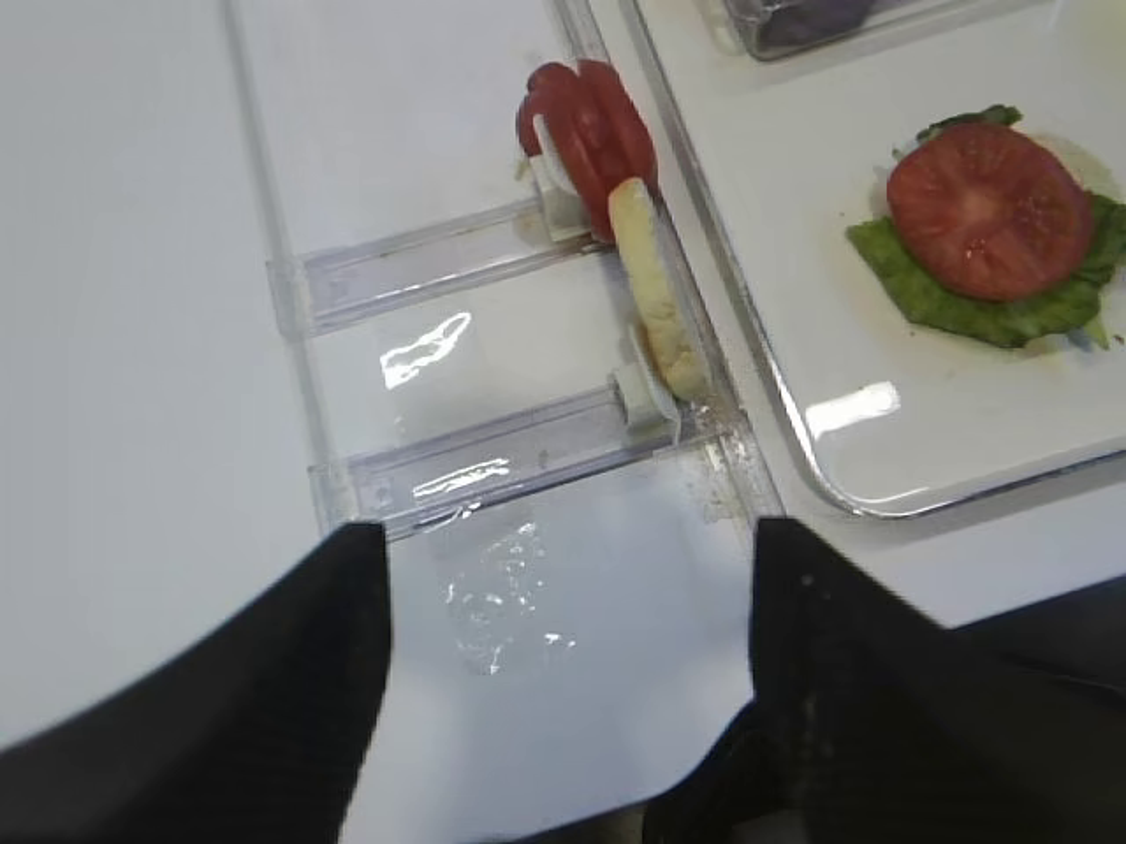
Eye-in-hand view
Width of the tomato slice at (991,211) please.
a) 8 cm b) 14 cm
a) 8 cm
What's the z-distance of the tomato slice at (991,211) from the camera?
a) 184 cm b) 61 cm c) 35 cm d) 106 cm
c) 35 cm
